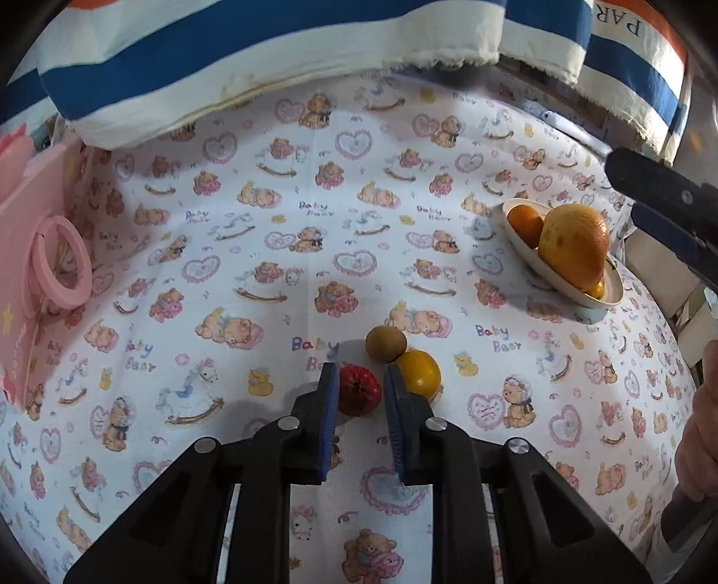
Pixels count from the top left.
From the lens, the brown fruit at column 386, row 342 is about 0.154m away.
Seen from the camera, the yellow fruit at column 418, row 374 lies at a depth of 0.138m.
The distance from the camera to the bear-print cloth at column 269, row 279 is 0.203m.
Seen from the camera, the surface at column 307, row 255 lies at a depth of 0.225m.
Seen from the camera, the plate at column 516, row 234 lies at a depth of 0.243m.
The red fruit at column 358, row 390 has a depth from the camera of 0.134m.
